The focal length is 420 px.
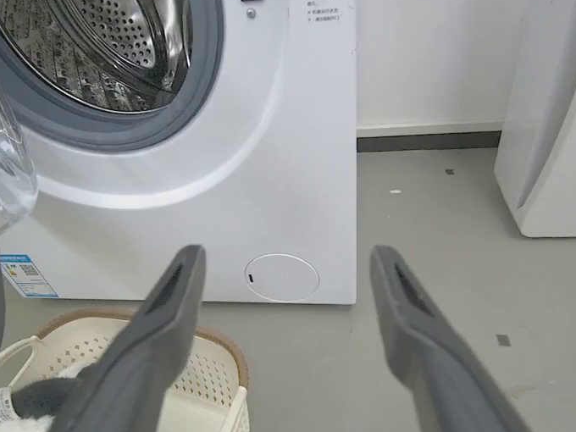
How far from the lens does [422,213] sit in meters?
0.857

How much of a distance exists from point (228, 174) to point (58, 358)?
332 mm

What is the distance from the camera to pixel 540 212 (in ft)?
2.324

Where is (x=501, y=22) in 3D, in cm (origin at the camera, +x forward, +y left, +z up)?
(83.0, -42.0, 38.0)

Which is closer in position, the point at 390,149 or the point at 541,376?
the point at 541,376

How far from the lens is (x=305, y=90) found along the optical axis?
0.442m

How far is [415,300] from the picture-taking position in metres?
0.095

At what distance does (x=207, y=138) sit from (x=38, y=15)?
0.352 m

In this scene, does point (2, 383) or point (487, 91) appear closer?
point (2, 383)

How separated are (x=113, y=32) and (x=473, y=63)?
717mm

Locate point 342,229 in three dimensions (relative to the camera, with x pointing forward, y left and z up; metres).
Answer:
(0.559, -0.074, -0.019)

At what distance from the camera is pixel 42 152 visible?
1.811ft

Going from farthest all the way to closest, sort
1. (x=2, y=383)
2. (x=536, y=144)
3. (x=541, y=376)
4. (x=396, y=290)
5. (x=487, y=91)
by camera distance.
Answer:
(x=487, y=91), (x=536, y=144), (x=541, y=376), (x=2, y=383), (x=396, y=290)

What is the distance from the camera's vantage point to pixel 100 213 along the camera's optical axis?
587mm

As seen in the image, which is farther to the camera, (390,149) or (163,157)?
(390,149)

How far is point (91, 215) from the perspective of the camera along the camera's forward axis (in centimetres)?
59.3

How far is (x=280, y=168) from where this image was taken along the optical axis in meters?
0.505

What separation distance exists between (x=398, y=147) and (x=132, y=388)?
1.017 m

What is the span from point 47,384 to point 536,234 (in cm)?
77.9

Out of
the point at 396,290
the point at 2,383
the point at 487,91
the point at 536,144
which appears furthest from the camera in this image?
the point at 487,91

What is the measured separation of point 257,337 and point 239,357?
210 millimetres

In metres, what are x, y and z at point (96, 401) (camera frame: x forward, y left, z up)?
(0.066, 0.032, -0.031)

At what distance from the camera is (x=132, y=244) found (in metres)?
0.620
